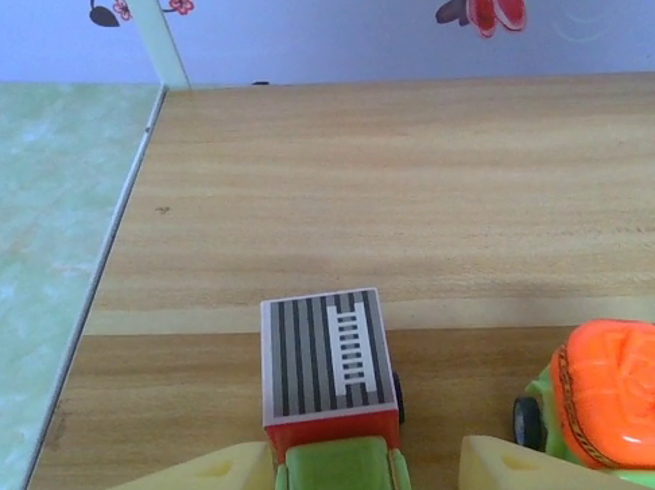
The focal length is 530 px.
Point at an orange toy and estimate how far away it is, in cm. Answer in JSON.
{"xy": [630, 405], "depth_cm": 9.8}
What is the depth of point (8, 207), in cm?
40.9
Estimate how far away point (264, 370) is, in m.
0.10
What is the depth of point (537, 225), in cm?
17.0
